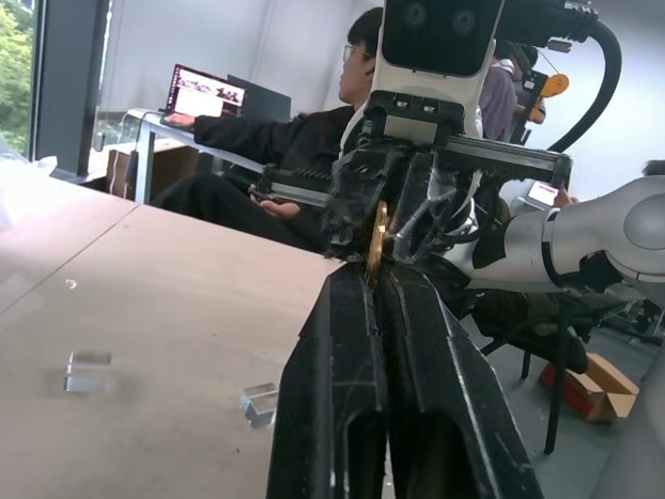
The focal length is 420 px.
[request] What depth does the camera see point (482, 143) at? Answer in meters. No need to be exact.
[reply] ~0.16 m
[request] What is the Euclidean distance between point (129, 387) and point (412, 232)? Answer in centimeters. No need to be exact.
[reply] ~32 cm
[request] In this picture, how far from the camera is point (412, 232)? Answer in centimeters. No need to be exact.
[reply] ~11 cm
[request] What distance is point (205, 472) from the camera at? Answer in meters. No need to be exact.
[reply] ~0.29 m
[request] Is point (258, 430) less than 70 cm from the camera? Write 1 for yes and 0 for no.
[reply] 1
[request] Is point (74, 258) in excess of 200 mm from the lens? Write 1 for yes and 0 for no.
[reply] 1
